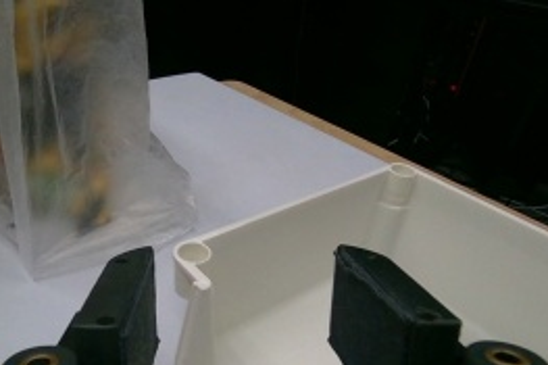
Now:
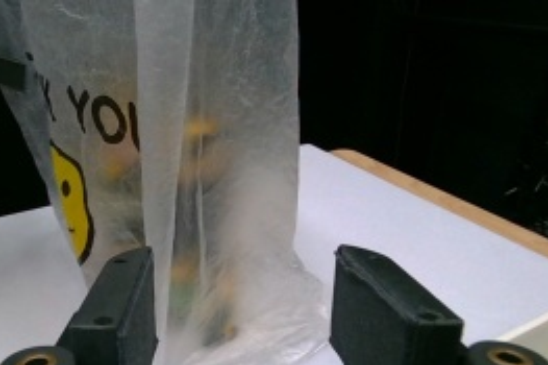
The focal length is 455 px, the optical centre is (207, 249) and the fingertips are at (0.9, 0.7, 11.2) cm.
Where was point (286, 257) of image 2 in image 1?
[143, 137]
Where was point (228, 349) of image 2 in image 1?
[99, 233]
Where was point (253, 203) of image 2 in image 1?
[106, 82]
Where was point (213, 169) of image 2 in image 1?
[60, 42]
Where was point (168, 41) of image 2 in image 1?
out of view
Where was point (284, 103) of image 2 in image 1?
out of view
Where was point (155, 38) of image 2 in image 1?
out of view
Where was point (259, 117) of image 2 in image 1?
out of view
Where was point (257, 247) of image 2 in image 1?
[116, 128]
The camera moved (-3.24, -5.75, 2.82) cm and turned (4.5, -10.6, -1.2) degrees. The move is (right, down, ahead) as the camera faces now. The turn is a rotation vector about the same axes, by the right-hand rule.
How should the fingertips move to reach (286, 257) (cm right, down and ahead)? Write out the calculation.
In image 1: (143, 137)
Lens distortion: small
Corrected for the turn = (143, 137) rotated by (-4.5, 10.6, 1.2) degrees = (230, 175)
Parallax in y = 175 − 257 = -82 px
Pixels from centre = 175 − 249 = -74 px
Depth = (focal length × move down − pixels from centre × move ahead) ÷ parallax = (455 × (-5.75) − (-74) × 2.82) ÷ (-82) = (-2616.25 − (-208.68)) ÷ (-82) = -2407.57 ÷ (-82) = 29.4 cm
Right of the camera = (x − centre x) × depth ÷ focal length = (286 − 207) × 29.4 ÷ 455 = 5.1 cm
Down from the camera = (y − centre y) × depth ÷ focal length = (257 − 249) × 29.4 ÷ 455 = 0.5 cm
From the fingertips = (right, down, depth) − fingertips = (5.1, 0.5, 29.4) − (0.9, 0.7, 11.2) = (4.2, -0.2, 18.2) cm
Would the fingertips close on that exact spot? no
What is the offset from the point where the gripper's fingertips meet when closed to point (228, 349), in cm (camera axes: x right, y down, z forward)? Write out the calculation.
In image 1: (99, 233)
Lens distortion: small
Corrected for the turn = (99, 233) rotated by (-4.5, 10.6, 1.2) degrees = (185, 267)
Parallax in y = 267 − 349 = -82 px
Pixels from centre = 267 − 249 = 18 px
Depth = (focal length × move down − pixels from centre × move ahead) ÷ parallax = (455 × (-5.75) − 18 × 2.82) ÷ (-82) = (-2616.25 − 50.76) ÷ (-82) = -2667.01 ÷ (-82) = 32.5 cm
Right of the camera = (x − centre x) × depth ÷ focal length = (228 − 207) × 32.5 ÷ 455 = 1.5 cm
Down from the camera = (y − centre y) × depth ÷ focal length = (349 − 249) × 32.5 ÷ 455 = 7.1 cm
From the fingertips = (right, down, depth) − fingertips = (1.5, 7.1, 32.5) − (0.9, 0.7, 11.2) = (0.6, 6.4, 21.3) cm
Would the fingertips close on that exact spot? no
